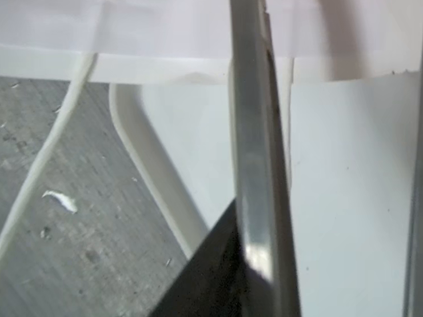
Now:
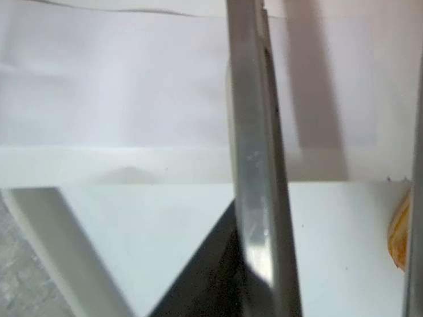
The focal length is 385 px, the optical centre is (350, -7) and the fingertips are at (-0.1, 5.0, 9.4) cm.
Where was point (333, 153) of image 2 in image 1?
[352, 59]
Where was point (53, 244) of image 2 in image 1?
[141, 150]
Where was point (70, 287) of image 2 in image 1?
[159, 193]
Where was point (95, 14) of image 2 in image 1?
out of view
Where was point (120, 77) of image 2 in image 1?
[193, 9]
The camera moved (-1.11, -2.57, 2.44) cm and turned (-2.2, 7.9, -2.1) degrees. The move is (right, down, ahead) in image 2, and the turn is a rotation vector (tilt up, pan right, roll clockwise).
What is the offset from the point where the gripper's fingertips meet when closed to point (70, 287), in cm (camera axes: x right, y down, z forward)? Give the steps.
Match in image 1: (159, 193)
Lens distortion: small
Corrected for the turn = (159, 193) rotated by (2.2, -7.9, 2.1) degrees = (85, 182)
Disparity in y = 182 - 287 = -105 px
Pixels from centre = 182 - (-7) = 189 px
Depth = (focal length × move down - pixels from centre × move ahead) / disparity = (385 × (-2.57) - 189 × 2.44) / (-105) = (-989.45 - 461.16) / (-105) = -1450.61 / (-105) = 13.8 cm
Right of the camera ≈ -10.0 cm
Down from the camera ≈ 9.9 cm
From the fingertips = (right, down, depth) - fingertips = (-10.0, 9.9, 13.8) - (-0.1, 5.0, 9.4) = (-9.9, 4.9, 4.4) cm
Between the fingers? no
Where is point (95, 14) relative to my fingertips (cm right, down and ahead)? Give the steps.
Match in image 1: out of view, so can't triangulate
Depth ≈ 12.2 cm
Right of the camera = (x - centre x) × depth / focal length = (95 - 350) × 12.2 / 385 = -8.1 cm
Down from the camera = (y - centre y) × depth / focal length = (14 - (-7)) × 12.2 / 385 = 0.7 cm
From the fingertips = (right, down, depth) - fingertips = (-8.1, 0.7, 12.2) - (-0.1, 5.0, 9.4) = (-8.0, -4.3, 2.8) cm
Between the fingers? no
